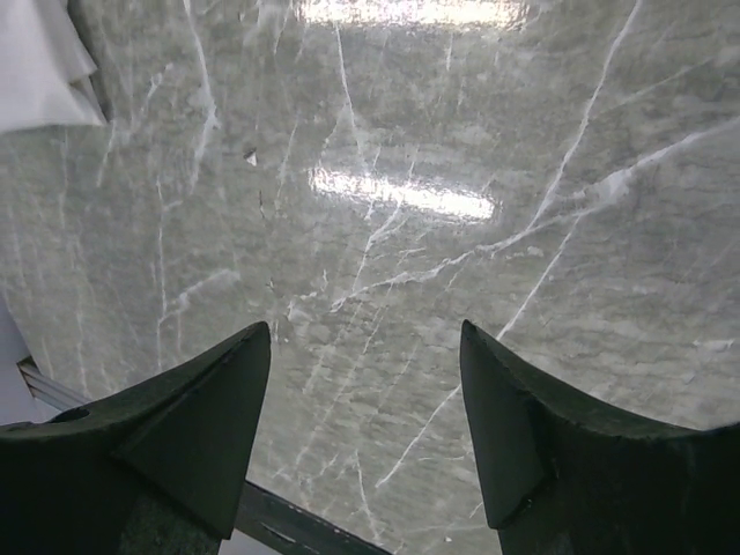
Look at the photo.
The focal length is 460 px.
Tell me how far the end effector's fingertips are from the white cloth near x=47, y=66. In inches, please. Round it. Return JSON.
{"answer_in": 13}
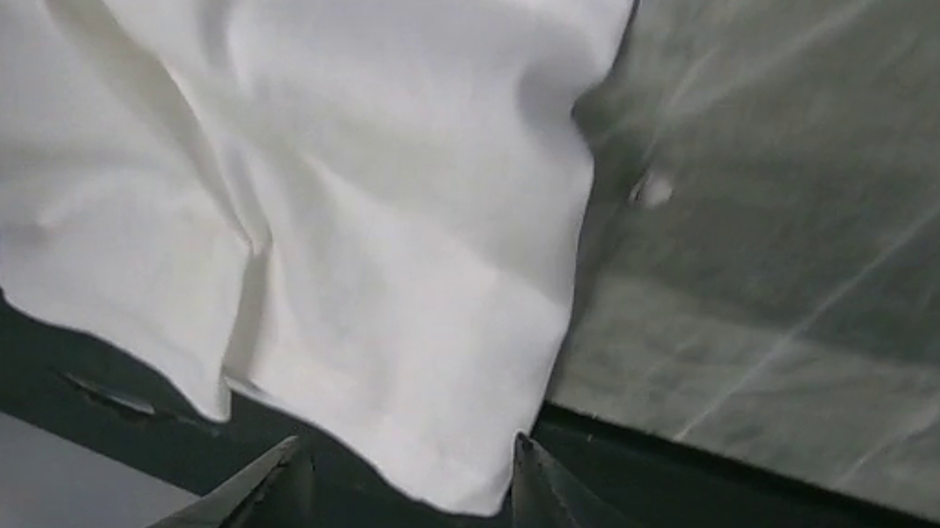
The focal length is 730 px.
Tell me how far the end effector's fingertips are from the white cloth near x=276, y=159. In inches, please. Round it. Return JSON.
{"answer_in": 4}
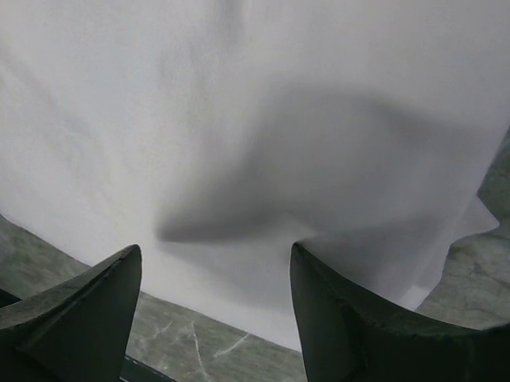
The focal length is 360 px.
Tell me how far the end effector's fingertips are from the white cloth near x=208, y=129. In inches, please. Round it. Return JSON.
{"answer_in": 2}
